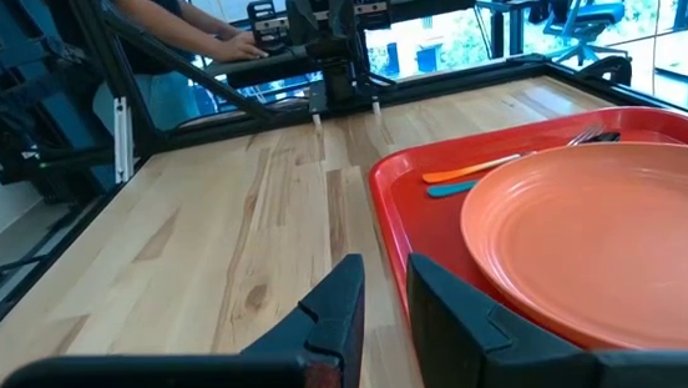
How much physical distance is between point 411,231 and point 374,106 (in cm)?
39.0

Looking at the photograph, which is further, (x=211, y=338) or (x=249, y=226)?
(x=249, y=226)

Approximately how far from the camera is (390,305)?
305 millimetres

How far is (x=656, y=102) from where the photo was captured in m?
0.505

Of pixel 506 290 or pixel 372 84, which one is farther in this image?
pixel 372 84

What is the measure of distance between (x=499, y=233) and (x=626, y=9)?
361.5 cm

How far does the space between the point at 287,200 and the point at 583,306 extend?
324mm

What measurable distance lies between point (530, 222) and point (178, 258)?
343mm

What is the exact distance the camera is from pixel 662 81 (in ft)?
9.443

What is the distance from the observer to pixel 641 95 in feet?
1.768

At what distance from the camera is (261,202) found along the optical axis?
1.617ft

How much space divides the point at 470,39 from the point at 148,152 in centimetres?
275.9

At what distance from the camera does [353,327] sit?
6.8cm

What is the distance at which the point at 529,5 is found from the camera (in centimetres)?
223.7

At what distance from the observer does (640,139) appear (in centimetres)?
44.9

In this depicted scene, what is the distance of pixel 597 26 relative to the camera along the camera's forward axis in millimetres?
3080

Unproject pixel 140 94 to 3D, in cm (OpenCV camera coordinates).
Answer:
(-35.6, -17.4, 70.8)

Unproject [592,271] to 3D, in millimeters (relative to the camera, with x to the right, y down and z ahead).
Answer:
(184, 57, 293)

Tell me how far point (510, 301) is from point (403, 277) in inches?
3.13

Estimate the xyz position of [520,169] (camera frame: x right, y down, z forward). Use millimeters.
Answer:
(164, -23, 373)

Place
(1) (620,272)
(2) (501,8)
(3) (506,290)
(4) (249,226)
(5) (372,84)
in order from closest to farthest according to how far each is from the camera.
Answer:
(3) (506,290) < (1) (620,272) < (4) (249,226) < (5) (372,84) < (2) (501,8)

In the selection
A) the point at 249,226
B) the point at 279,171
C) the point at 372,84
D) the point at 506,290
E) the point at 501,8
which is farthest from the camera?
the point at 501,8

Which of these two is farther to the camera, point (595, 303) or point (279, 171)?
point (279, 171)
